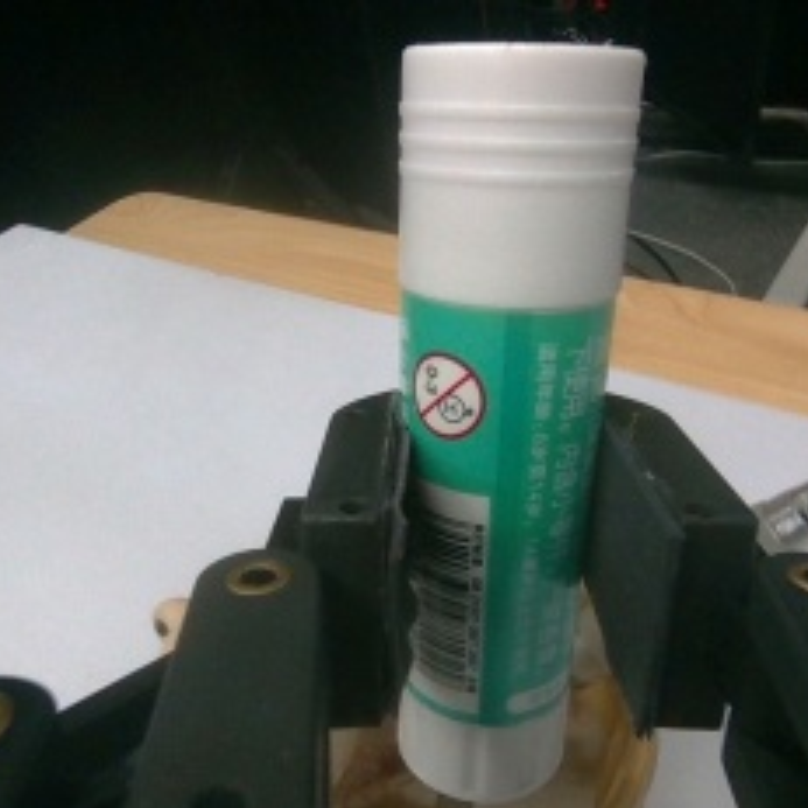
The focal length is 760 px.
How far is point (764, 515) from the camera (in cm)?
9.0
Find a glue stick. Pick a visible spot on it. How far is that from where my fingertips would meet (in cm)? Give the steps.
Where the fingertips would meet: pixel (478, 463), depth ≈ 11.2 cm
Glue stick: pixel (519, 113), depth ≈ 7.4 cm
Forward = object depth − fingertip depth = 7.4 − 11.2 = -3.8 cm
Right of the fingertips ≈ 0.1 cm
Down from the fingertips ≈ -3.6 cm
Total distance = √(forward² + right² + down²) = √((-3.8)² + 0.1² + (-3.6)²) = 5.2 cm
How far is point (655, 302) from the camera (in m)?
0.378
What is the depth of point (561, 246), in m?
0.079
